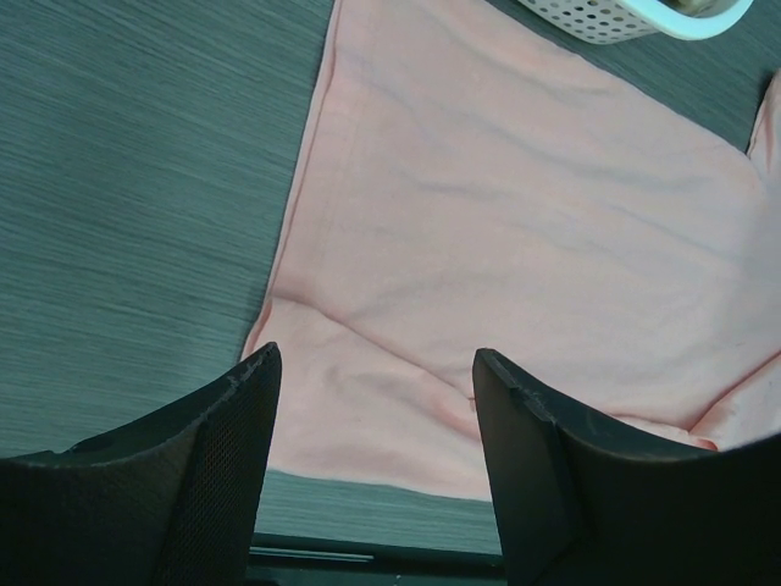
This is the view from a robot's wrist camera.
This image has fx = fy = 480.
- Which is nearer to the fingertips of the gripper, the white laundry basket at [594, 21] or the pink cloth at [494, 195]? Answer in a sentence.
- That would be the pink cloth.
